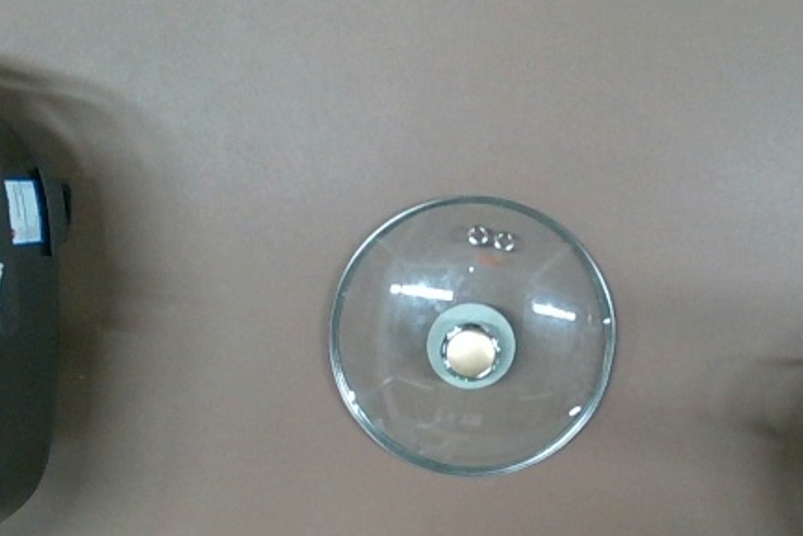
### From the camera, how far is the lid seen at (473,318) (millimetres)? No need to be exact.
563 mm

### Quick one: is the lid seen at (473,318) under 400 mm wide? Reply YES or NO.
YES

